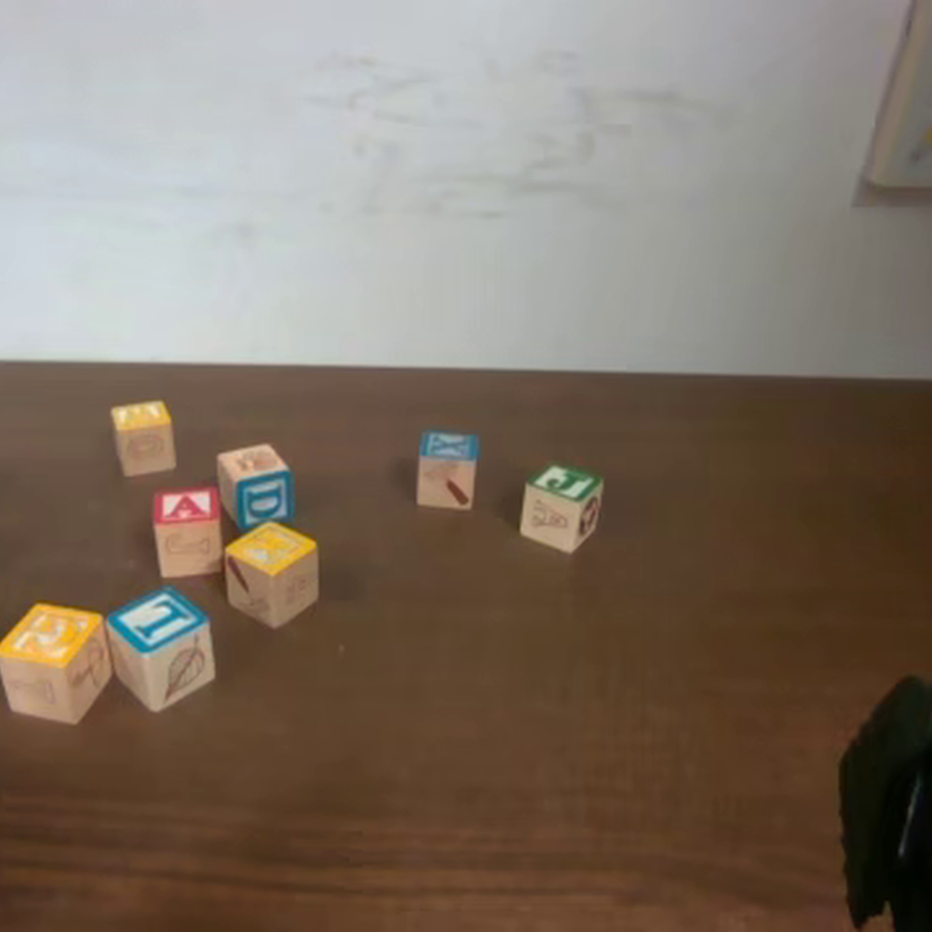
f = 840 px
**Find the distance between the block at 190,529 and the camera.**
15.9 inches

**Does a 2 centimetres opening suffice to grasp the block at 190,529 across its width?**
nope

